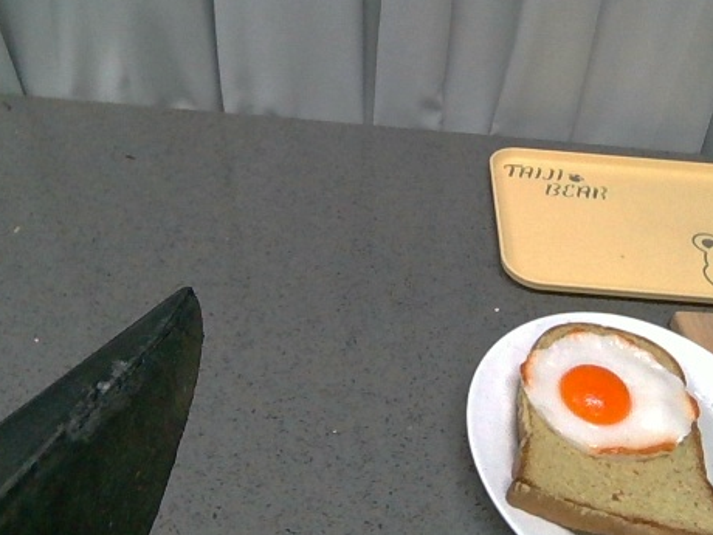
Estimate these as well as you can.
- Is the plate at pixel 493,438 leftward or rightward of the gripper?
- To reach the plate at pixel 493,438, the hand has to go right.
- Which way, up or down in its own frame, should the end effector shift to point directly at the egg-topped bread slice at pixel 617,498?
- For pointing at the egg-topped bread slice at pixel 617,498, the required vertical shift in gripper coordinates is down.
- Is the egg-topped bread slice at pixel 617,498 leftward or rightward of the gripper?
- To reach the egg-topped bread slice at pixel 617,498, the hand has to go right.
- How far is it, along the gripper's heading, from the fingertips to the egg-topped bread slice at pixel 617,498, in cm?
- Only counting the approach direction, the egg-topped bread slice at pixel 617,498 is forward of the fingertip plane by 12.0 centimetres.
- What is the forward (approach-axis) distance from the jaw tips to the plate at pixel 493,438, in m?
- Looking down the gripper's axis, the fingertips are behind the plate at pixel 493,438 by 0.166 metres.
